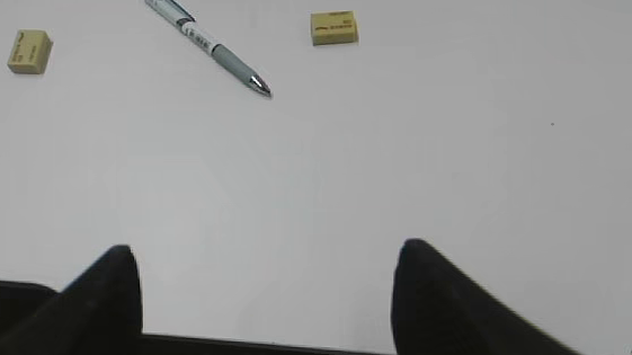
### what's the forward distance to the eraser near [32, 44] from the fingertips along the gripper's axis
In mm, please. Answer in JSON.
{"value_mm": 315}

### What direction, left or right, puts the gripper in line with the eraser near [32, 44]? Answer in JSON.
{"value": "left"}

